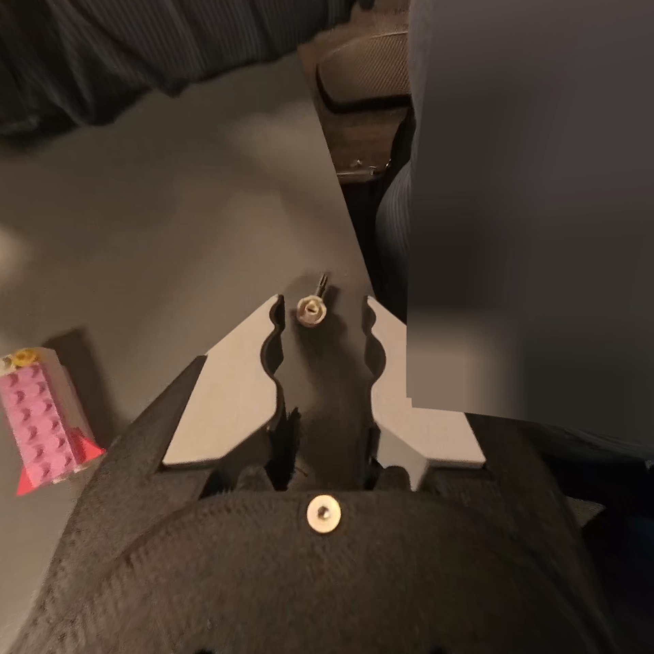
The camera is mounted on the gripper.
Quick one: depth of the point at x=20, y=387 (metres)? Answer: 0.116 metres, roughly.
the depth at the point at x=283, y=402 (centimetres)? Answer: 7.7 centimetres, roughly.
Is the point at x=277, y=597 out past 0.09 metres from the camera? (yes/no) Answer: No
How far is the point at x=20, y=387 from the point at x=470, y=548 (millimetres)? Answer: Around 169 millimetres, point to point.
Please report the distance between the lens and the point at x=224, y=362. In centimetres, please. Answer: Its depth is about 9.0 centimetres.
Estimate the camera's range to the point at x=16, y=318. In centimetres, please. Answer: It's roughly 13.6 centimetres from the lens.
